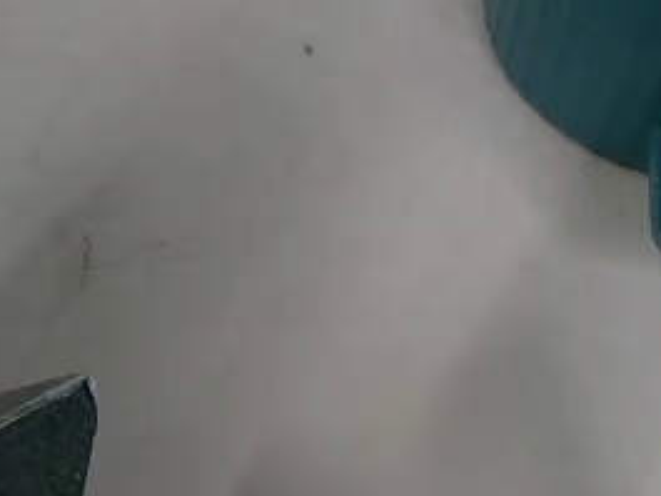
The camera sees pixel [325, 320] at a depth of 13.8 centimetres.
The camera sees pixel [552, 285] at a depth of 14.2 centimetres.
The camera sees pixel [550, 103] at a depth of 16.2 centimetres.
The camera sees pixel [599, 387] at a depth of 13.4 centimetres.
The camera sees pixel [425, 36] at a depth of 16.7 centimetres.
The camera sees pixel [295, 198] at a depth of 14.9 centimetres.
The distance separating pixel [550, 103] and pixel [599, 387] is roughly 5.1 centimetres.
